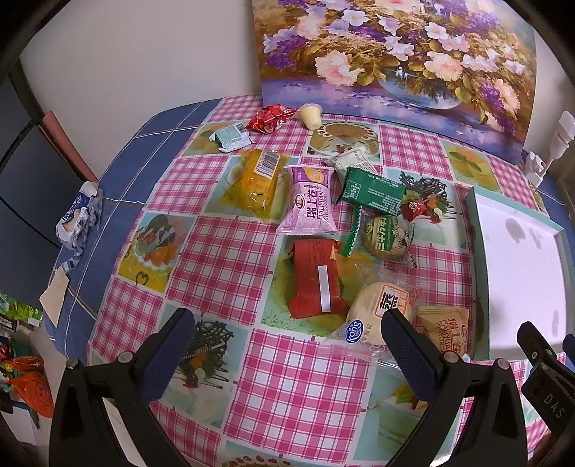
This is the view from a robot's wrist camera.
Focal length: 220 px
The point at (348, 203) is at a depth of 0.27 m.
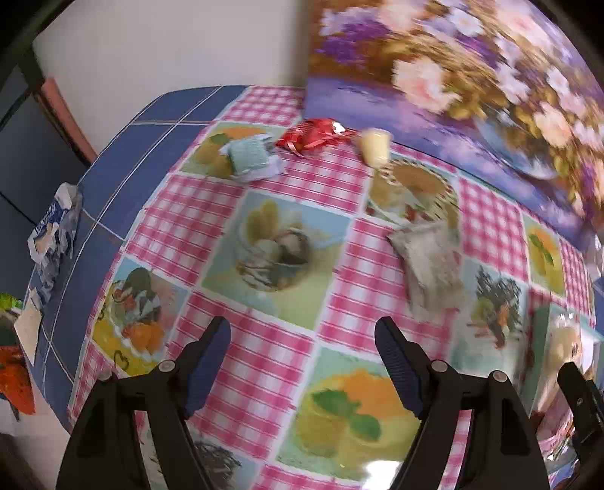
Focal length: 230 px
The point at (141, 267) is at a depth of 0.22 m.
